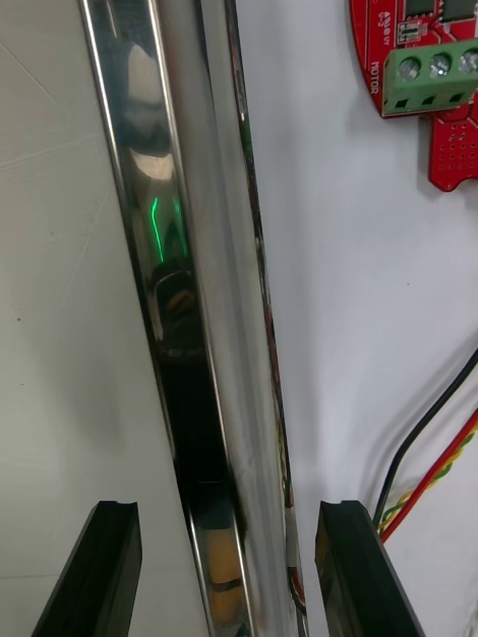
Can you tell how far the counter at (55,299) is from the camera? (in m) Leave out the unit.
0.105
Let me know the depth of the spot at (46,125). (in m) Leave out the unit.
0.092
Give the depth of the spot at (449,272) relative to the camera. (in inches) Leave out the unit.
3.9
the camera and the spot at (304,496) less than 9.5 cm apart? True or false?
false
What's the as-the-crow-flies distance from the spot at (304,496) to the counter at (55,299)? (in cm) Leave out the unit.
9.1
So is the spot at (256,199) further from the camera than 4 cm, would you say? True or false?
true
